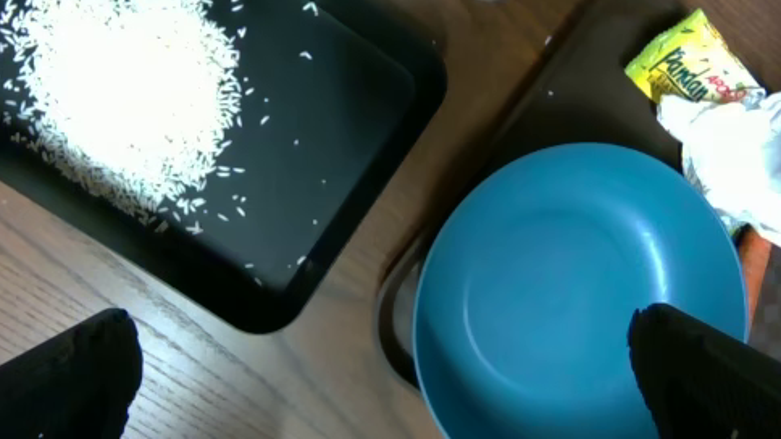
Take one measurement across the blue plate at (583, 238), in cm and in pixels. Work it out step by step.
Real size ≈ 19.2 cm
Edge pixels: (420, 291), (744, 291)
Size in pixels = 744 − 420 = 324 px
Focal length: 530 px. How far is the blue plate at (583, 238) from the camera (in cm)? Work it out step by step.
Distance from the camera = focal length × real size / size in pixels = 530 × 19.2 / 324 = 31.4 cm
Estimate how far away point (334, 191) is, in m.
0.321
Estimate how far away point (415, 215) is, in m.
0.331
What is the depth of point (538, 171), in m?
0.314
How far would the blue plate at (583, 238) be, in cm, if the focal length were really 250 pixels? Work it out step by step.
Distance from the camera = focal length × real size / size in pixels = 250 × 19.2 / 324 = 14.8 cm
